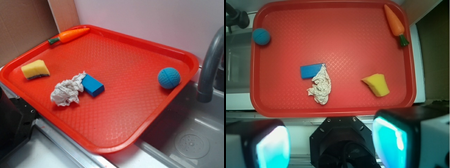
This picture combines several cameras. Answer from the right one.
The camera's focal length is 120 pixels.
The real-world length of the blue block at (x=311, y=70) comes to approximately 46 millimetres.
The distance between the lens and the blue ball at (x=261, y=36) is 260 millimetres.
From the image, the width of the blue ball at (x=261, y=36) is estimated at 40 millimetres.
The true width of the blue block at (x=311, y=70) is 30 millimetres.
